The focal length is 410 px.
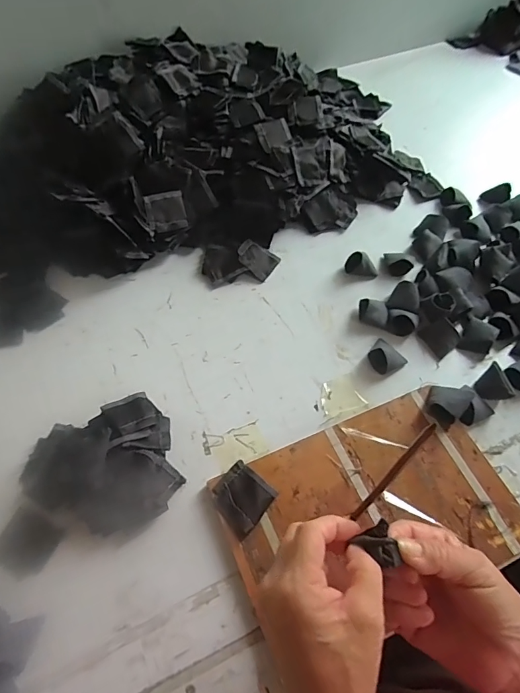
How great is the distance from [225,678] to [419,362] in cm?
37.1

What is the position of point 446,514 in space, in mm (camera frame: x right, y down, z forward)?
(180, 163, 400)

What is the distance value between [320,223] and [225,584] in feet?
1.562

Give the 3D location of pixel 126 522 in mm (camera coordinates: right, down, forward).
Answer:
(-127, 168, 395)

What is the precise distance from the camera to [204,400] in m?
0.475

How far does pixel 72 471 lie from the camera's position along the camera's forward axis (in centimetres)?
40.8

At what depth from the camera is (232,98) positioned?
62.1cm

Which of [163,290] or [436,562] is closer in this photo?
[436,562]

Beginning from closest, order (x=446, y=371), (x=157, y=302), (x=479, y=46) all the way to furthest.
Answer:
(x=446, y=371) → (x=157, y=302) → (x=479, y=46)

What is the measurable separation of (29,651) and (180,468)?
0.626ft

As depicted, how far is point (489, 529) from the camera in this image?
15.51 inches

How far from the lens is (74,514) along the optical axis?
0.398 metres

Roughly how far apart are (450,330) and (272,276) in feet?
0.779

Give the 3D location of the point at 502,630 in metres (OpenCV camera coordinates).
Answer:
(0.145, 0.169, 0.247)

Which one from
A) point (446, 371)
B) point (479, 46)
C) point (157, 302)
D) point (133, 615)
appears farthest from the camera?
point (479, 46)

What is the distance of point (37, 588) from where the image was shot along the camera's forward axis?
37.3 centimetres

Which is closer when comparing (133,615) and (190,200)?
(133,615)

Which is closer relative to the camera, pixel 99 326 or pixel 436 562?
pixel 436 562

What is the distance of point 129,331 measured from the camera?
52.1 centimetres

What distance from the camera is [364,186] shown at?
2.097 ft

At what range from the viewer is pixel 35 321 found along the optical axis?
52.8 cm

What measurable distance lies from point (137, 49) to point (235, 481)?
0.646m

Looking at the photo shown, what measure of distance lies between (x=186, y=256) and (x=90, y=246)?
12.8 cm
